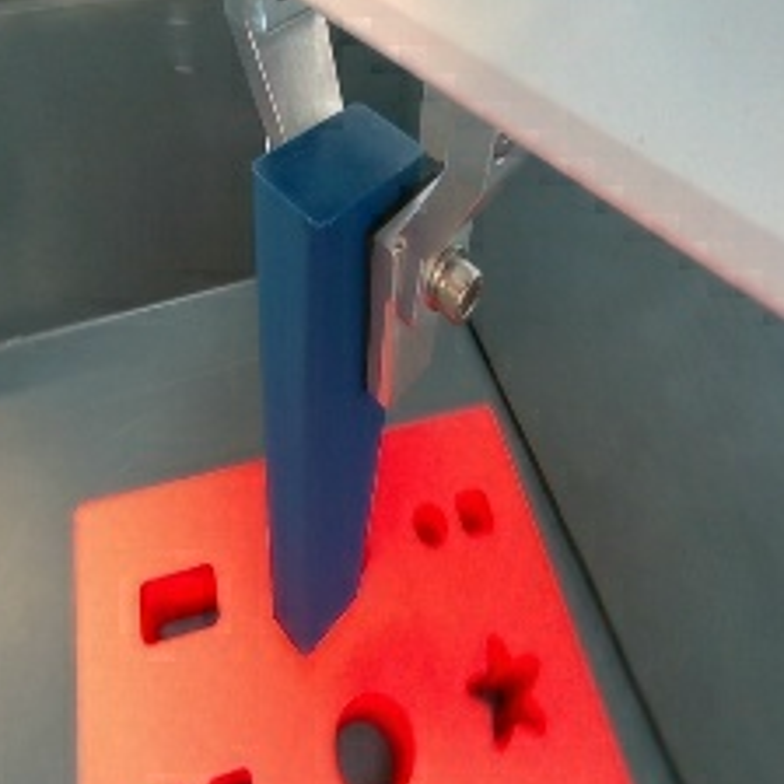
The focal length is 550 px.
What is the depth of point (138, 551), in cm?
26.4
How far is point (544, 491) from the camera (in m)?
0.35
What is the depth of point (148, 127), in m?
0.33
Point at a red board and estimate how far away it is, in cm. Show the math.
Pixel: (460, 645)
Opposite edges: (78, 647), (579, 647)
Size in pixels = 579 - 78 = 501 px
Physical size: about 23.4 cm
Distance from the camera = focal length * physical size / size in pixels = 550 * 23.4 / 501 = 25.7 cm
